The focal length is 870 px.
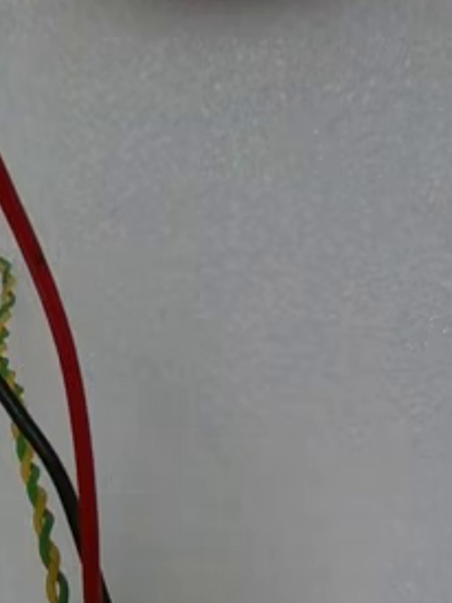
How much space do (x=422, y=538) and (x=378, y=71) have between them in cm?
7.8

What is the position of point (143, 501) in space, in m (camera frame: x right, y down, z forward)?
(-0.015, 0.037, 0.159)

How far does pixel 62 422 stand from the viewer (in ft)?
0.532

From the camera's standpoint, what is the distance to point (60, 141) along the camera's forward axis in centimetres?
16.1

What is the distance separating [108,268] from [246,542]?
0.184ft

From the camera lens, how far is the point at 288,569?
154mm

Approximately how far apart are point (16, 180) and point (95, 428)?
0.048 metres

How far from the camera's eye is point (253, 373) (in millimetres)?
155

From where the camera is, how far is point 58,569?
6.35 inches

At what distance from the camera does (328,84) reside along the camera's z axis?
0.152 metres

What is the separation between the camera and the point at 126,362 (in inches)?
6.28

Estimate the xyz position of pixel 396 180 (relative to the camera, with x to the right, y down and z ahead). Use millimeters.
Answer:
(27, -19, 150)

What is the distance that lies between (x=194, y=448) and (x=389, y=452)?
35 mm

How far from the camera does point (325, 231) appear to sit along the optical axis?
0.152 meters

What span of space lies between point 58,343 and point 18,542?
4.1cm

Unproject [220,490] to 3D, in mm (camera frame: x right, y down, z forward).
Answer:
(-1, 34, 156)

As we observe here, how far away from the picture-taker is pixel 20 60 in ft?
0.534

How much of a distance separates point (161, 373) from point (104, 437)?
1.7 cm
